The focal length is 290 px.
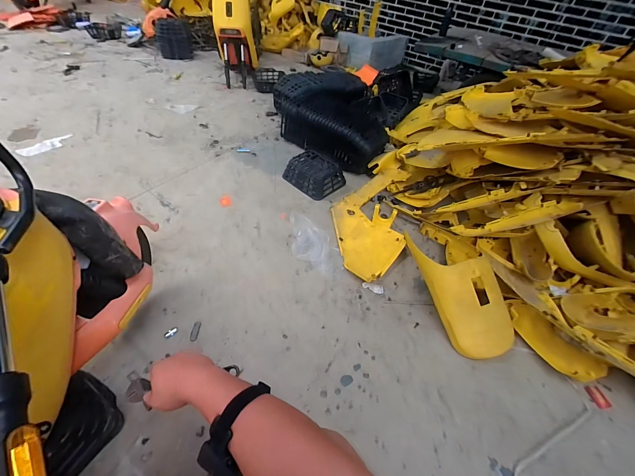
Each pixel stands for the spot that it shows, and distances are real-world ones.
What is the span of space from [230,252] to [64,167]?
113.7 cm

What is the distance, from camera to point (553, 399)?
39.24 inches

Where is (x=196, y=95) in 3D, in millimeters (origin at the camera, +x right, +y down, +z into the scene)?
(-970, -1146, 2331)

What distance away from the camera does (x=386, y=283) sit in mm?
1247

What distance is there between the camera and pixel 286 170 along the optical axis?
5.490 ft

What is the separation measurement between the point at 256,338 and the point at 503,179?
1.341 meters

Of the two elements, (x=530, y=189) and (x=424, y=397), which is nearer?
(x=424, y=397)

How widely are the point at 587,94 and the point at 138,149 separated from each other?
2343 mm

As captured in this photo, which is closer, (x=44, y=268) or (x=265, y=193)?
(x=44, y=268)

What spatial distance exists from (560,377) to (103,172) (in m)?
2.275

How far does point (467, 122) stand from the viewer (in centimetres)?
147.7

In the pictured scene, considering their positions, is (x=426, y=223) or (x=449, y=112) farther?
(x=449, y=112)

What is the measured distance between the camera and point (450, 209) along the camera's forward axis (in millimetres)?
1416

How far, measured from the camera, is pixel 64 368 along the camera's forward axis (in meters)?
0.613

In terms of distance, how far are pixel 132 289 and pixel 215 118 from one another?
1.694m

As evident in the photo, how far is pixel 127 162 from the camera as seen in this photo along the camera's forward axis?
1.656 meters

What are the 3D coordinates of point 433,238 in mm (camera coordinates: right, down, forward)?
(567, 1, 1421)

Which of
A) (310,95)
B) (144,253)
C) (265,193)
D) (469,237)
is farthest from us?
(310,95)

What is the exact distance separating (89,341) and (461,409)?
1085 mm

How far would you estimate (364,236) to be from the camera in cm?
139.5

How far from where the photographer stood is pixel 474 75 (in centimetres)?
233.0

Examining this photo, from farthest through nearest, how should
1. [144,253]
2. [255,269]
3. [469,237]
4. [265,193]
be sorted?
[265,193] > [469,237] > [255,269] > [144,253]

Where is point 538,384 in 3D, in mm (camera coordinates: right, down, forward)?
(781, 518, 1022)
